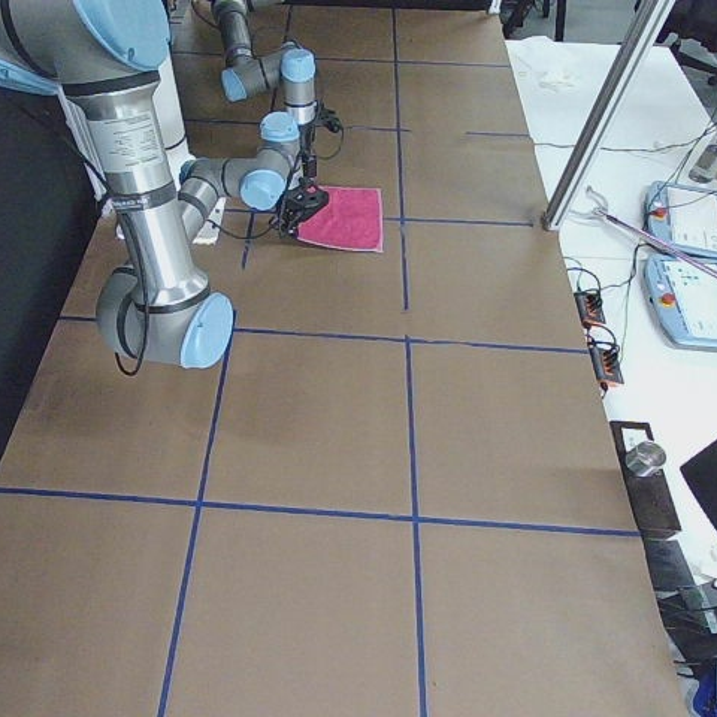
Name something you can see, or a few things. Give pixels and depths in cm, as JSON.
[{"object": "aluminium frame post", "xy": [650, 24], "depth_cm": 101.5}, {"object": "long grabber stick tool", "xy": [604, 209], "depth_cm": 161.8}, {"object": "black office chair", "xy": [696, 29], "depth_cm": 300.5}, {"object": "silver metal cup", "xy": [647, 457], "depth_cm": 108.6}]
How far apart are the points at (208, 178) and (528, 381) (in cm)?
78.4
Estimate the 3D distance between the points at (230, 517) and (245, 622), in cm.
17.7
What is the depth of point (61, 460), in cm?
106.8
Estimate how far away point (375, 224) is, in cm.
144.5
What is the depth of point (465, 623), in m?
0.91
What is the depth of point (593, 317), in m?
1.37
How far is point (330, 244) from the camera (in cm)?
140.3
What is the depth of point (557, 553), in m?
0.97
